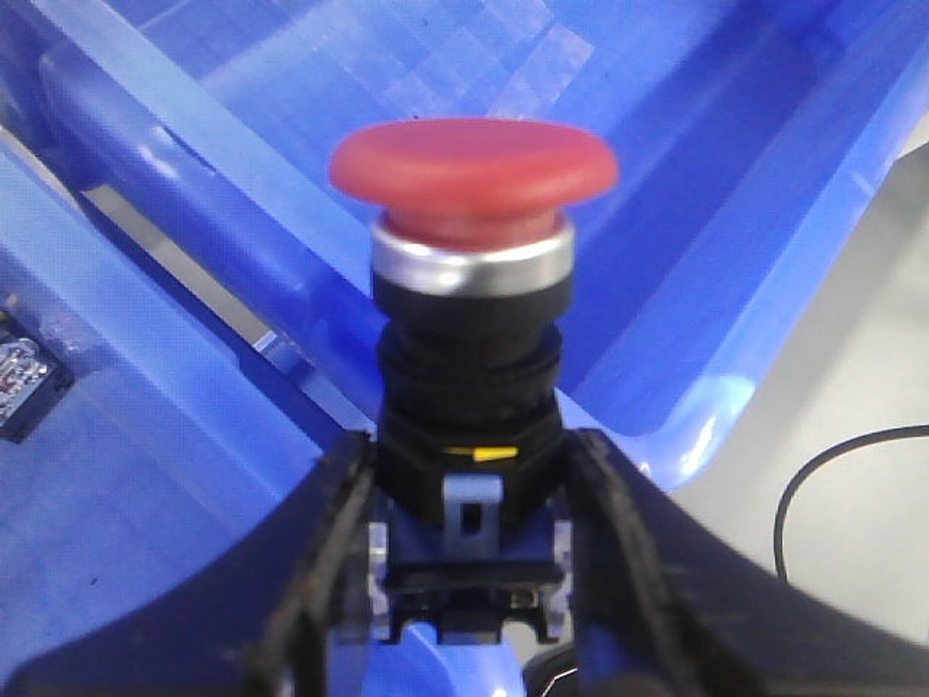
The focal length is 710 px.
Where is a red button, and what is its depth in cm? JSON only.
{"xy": [475, 185], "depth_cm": 8.7}
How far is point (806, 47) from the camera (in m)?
0.54
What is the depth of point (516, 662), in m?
0.18
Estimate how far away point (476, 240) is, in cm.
9.1
